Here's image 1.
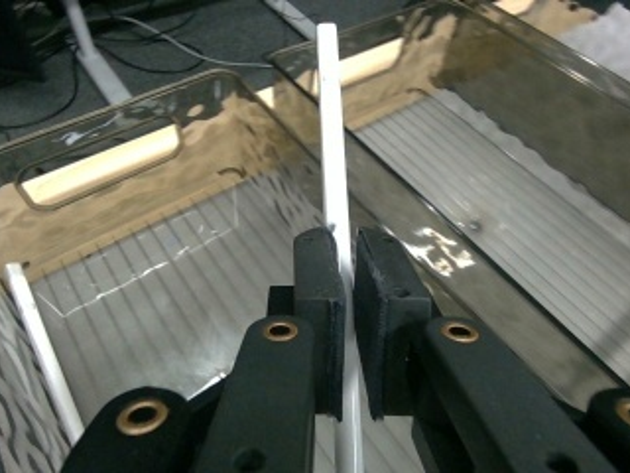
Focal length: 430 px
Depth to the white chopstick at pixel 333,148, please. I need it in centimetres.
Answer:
12.0
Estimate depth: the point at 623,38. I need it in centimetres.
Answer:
37.6
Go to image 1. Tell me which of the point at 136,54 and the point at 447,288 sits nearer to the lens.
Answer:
point at 447,288
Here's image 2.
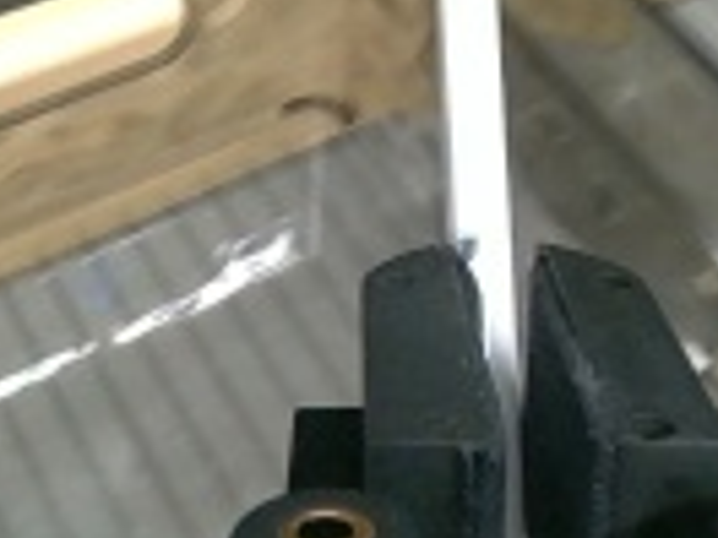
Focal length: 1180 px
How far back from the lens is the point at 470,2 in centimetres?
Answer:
12.3
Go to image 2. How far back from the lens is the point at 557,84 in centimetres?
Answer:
20.1
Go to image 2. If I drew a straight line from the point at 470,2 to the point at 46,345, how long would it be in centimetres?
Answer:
15.5
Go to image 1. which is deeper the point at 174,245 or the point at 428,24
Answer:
point at 428,24
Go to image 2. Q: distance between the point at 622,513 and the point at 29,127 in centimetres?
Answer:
19.6
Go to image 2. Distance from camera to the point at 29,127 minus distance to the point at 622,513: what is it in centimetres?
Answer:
17.1
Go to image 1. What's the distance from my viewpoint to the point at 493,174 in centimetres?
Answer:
30.9
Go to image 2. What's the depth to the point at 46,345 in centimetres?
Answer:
25.0
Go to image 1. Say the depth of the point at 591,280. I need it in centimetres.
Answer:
26.5
